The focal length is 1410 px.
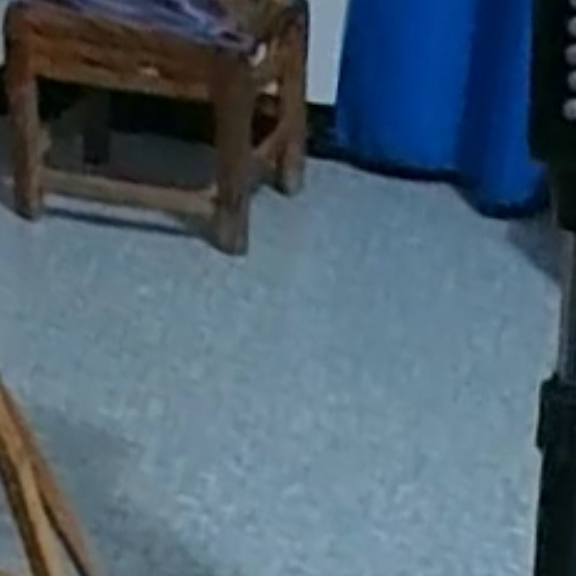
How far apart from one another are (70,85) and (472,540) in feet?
2.477

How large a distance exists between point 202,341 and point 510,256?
440mm

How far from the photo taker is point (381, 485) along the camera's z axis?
140.2cm

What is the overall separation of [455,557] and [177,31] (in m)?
0.692

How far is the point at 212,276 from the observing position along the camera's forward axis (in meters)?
1.749

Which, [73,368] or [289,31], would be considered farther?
[289,31]

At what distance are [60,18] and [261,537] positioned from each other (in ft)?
2.325

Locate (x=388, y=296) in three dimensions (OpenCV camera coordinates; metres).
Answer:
(0.120, 0.010, 1.715)

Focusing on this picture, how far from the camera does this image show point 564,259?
1.933m

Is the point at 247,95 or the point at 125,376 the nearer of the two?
the point at 125,376

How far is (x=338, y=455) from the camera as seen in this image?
4.741 feet

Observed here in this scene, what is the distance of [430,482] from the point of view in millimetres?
1413

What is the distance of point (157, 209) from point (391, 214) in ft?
1.116

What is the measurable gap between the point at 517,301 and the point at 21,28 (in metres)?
0.674

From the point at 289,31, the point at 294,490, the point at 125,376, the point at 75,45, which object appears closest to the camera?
the point at 294,490

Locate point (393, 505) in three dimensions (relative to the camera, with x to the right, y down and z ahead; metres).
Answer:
(0.100, 0.206, 1.373)

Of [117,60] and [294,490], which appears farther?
[117,60]

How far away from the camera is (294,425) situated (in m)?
1.488

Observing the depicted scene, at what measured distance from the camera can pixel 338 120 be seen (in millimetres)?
2017

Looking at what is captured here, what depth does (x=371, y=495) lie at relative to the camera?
1385 mm

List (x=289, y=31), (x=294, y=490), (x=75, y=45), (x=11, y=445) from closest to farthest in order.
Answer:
(x=11, y=445) < (x=294, y=490) < (x=75, y=45) < (x=289, y=31)

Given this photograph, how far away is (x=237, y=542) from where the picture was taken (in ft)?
4.309

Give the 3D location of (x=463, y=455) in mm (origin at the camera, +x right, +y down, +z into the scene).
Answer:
(175, 167, 1448)
